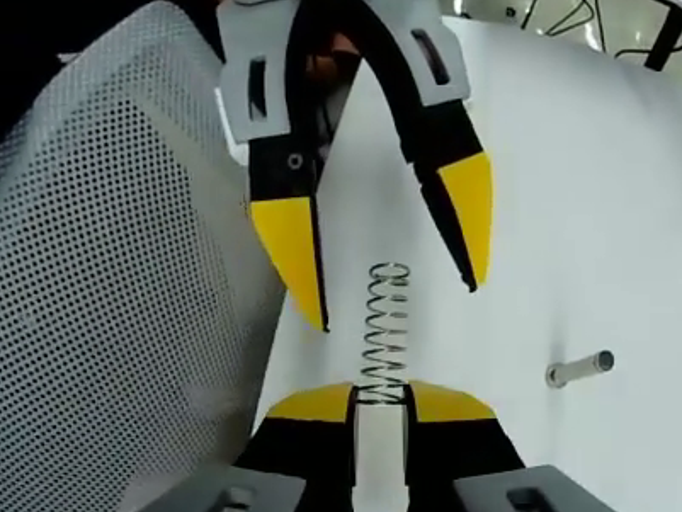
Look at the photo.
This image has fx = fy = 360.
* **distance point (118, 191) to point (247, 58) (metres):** 0.097
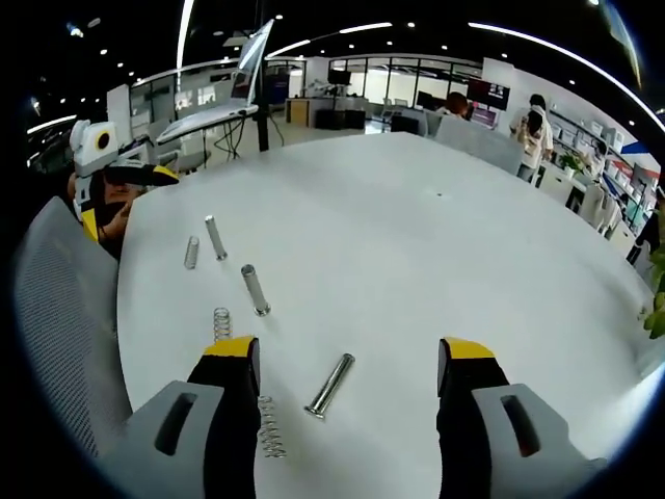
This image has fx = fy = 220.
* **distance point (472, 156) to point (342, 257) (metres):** 0.962
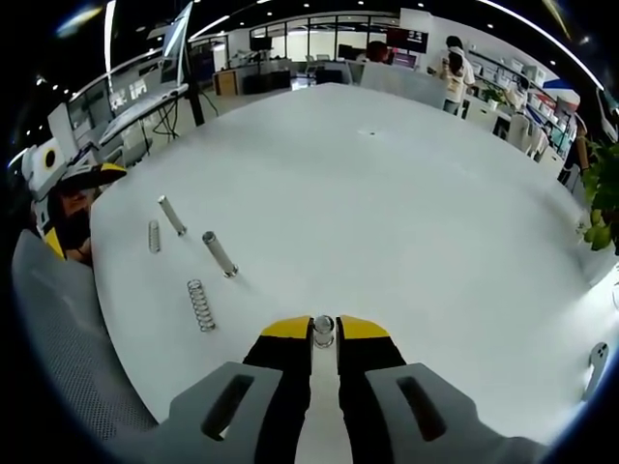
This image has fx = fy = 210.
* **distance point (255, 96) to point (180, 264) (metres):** 4.880
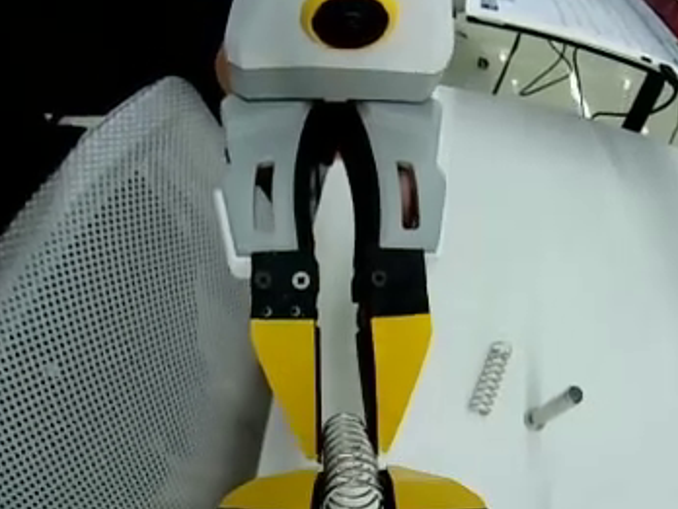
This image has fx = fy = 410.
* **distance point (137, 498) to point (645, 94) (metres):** 0.817
